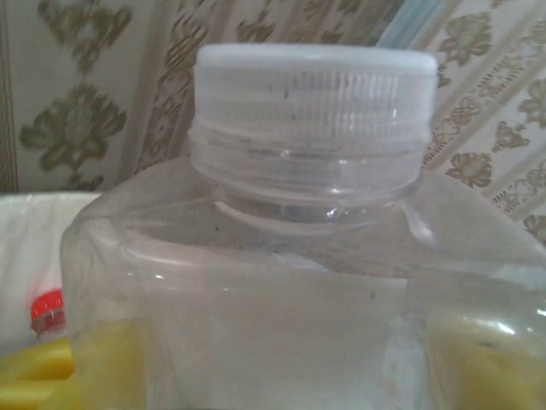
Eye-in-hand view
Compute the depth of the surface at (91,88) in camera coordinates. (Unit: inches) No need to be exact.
That's 8 inches.
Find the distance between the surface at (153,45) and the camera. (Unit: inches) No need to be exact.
8 inches from the camera.
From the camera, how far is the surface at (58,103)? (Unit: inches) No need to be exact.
Roughly 8 inches from the viewpoint.
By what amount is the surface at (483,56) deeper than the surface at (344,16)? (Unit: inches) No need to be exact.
About 4 inches.
